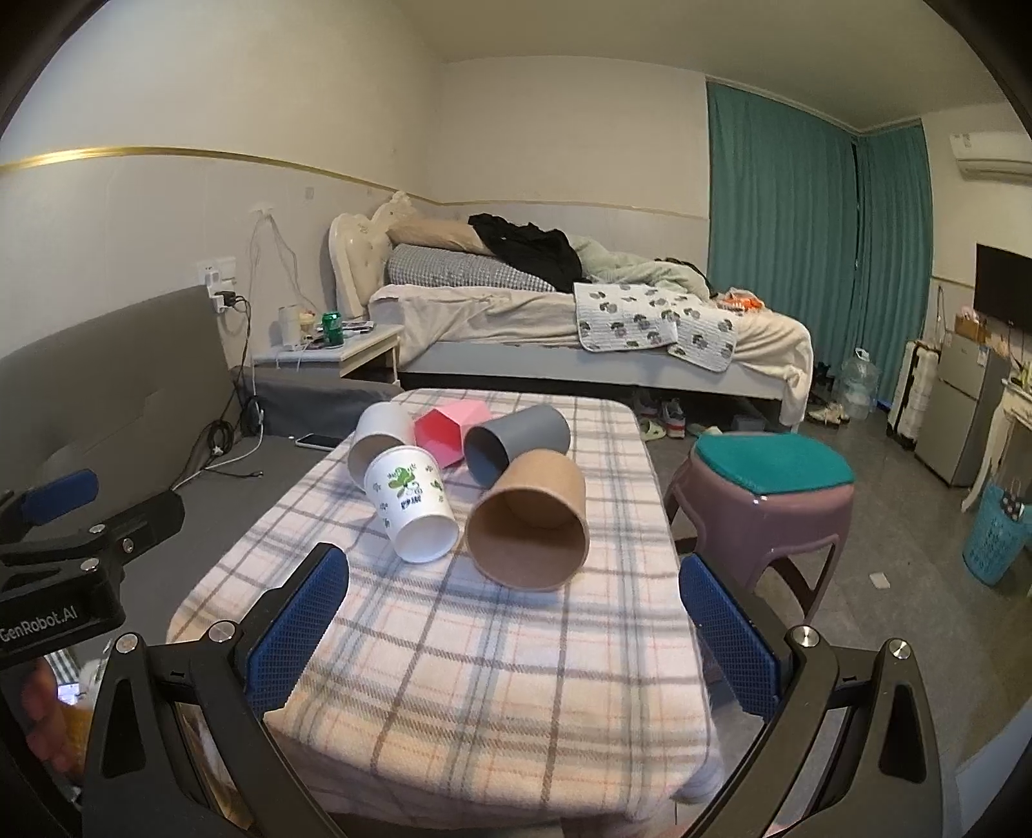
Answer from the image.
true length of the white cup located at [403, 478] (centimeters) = 10
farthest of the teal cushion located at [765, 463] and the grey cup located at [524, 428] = teal cushion
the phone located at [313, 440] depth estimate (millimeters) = 920
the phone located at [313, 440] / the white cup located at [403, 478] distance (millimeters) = 742
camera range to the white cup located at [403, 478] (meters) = 0.31
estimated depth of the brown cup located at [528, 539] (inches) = 13
